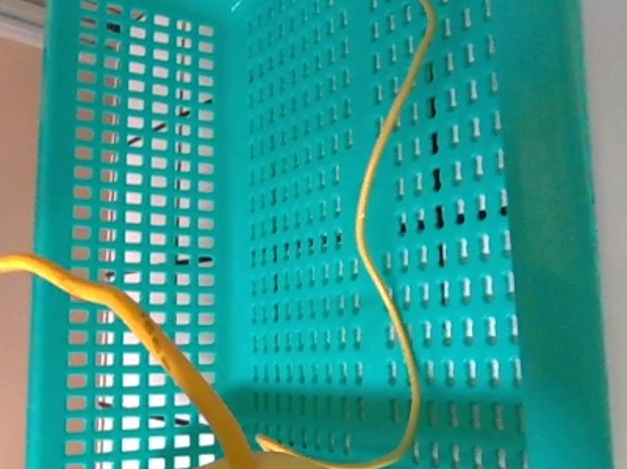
Measured from the camera, the point at (x=61, y=216) is thirty centimetres away.
Measured from the camera, the point at (x=185, y=149) is thirty-four centimetres away.
Measured from the camera, the point at (x=230, y=308) is thirty-three centimetres away.
Measured from the camera, the point at (x=17, y=193) is fifty centimetres away.
